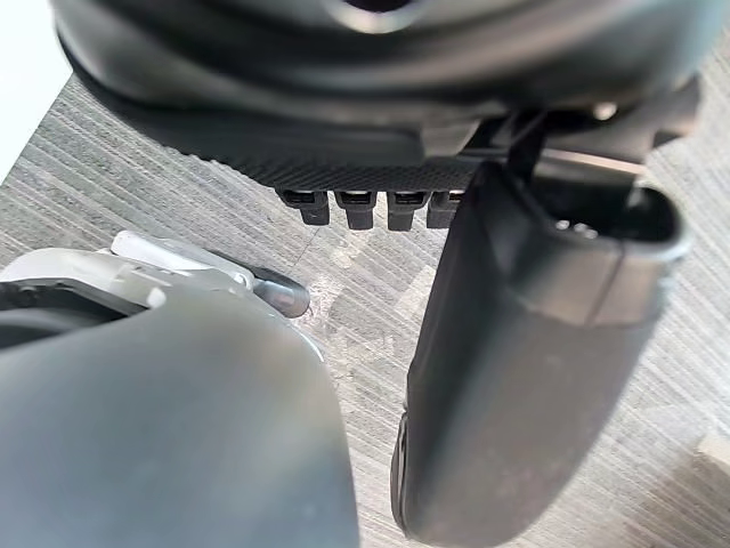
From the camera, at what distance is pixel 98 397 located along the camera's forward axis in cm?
8.3

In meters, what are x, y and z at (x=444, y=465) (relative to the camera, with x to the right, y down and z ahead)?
(0.013, 0.034, 0.066)

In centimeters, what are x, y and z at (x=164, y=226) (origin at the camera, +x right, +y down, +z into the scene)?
(-34.0, -10.2, 53.9)

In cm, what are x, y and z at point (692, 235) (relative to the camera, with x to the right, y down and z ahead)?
(71.0, -12.5, 76.3)

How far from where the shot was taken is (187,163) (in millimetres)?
533

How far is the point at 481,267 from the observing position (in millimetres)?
52

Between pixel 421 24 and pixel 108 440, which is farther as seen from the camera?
pixel 108 440

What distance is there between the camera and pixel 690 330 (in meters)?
0.809

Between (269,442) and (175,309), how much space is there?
5.28 inches

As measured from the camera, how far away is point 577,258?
4.3cm

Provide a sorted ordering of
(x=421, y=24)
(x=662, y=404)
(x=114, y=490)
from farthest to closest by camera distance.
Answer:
1. (x=662, y=404)
2. (x=114, y=490)
3. (x=421, y=24)

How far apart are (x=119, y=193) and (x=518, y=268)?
25.56 inches

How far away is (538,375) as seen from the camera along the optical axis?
0.051 metres

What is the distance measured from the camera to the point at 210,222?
1.809ft

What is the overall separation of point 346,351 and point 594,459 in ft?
2.190

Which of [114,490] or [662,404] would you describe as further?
[662,404]

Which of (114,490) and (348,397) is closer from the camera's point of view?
(114,490)

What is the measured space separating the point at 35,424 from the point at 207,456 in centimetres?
3.5

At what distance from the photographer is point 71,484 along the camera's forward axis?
0.064m

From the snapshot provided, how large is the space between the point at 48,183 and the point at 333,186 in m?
0.657

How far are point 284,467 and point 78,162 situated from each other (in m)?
0.640

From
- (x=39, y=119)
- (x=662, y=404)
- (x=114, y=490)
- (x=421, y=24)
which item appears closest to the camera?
(x=421, y=24)

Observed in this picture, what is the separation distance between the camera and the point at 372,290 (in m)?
0.626
